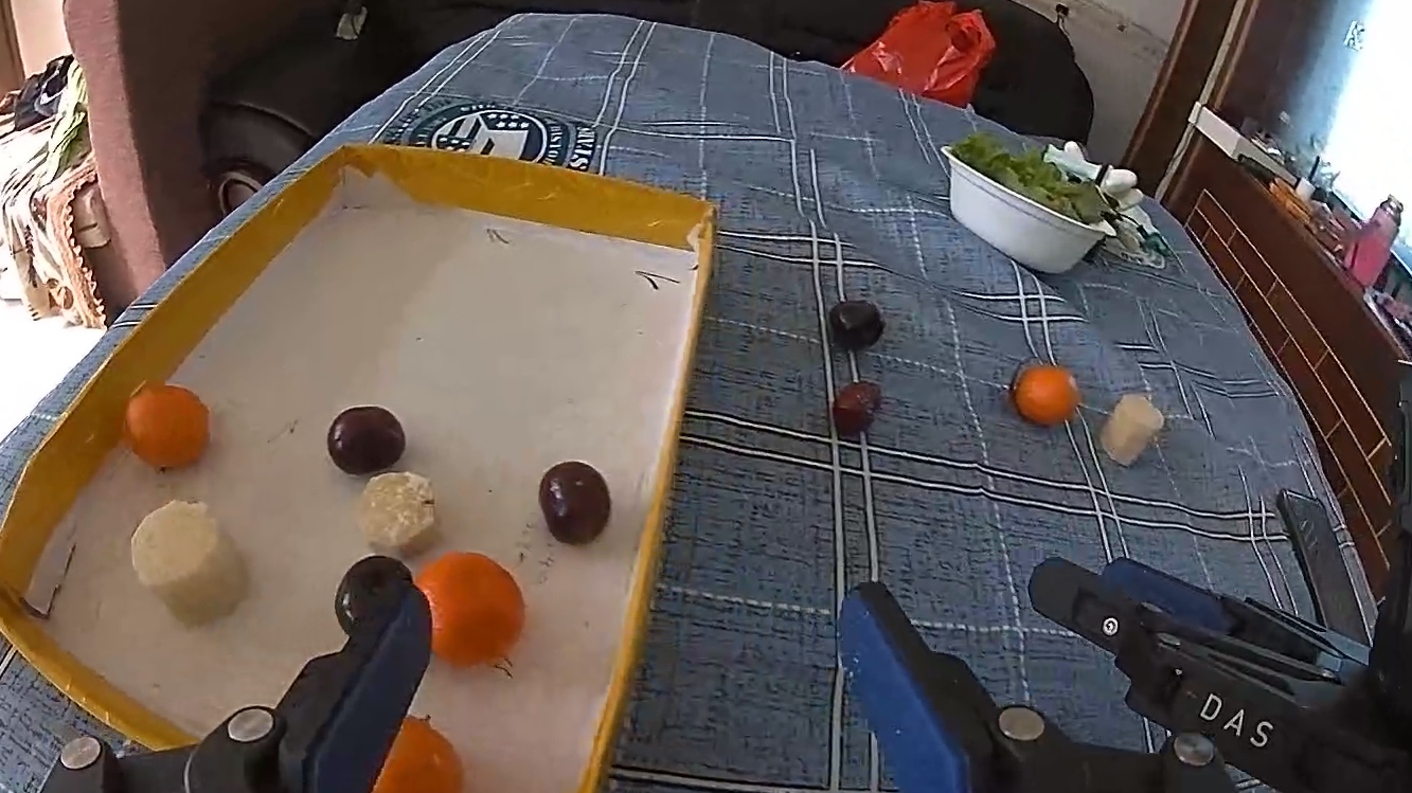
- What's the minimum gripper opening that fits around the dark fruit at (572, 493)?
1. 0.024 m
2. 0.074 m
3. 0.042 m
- 1
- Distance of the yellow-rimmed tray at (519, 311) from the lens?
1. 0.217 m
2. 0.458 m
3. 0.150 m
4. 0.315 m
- 4
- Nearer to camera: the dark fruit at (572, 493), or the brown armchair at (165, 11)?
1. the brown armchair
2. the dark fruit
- 2
